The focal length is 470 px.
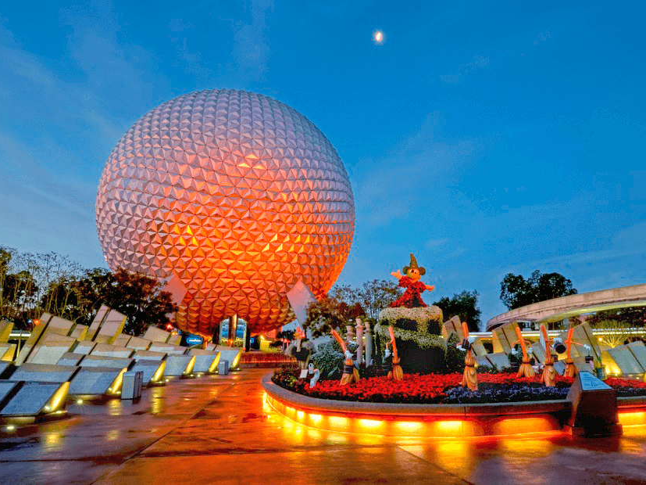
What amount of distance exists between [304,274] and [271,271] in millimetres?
2765

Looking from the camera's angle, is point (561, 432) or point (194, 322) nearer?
point (561, 432)

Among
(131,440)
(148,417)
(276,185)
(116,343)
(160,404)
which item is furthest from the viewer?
(276,185)

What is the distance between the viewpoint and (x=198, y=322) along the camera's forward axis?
35117 mm

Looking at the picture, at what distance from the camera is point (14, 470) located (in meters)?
5.33

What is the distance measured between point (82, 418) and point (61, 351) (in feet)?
23.9

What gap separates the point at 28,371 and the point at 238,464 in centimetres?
780

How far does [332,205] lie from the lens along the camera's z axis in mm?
34688

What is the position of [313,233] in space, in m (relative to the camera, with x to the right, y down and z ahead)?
(-0.67, -0.64, 33.41)

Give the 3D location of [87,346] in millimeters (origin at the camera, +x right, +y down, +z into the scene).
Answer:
(-8840, 3887, 17835)

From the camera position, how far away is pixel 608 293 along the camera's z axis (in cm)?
3690

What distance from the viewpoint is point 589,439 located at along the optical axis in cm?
679

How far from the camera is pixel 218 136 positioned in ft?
103

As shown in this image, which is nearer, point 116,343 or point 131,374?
point 131,374

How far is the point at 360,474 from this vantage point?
16.7ft

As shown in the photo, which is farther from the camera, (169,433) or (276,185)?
(276,185)

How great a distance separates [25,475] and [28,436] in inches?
105

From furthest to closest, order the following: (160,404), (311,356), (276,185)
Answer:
(276,185) → (311,356) → (160,404)

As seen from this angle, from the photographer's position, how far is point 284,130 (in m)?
33.9

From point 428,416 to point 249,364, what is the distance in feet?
87.6

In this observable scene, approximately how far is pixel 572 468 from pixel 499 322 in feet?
195

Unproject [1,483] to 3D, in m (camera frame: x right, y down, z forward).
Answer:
(-3.24, 2.43, 4.79)

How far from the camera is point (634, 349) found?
54.0ft
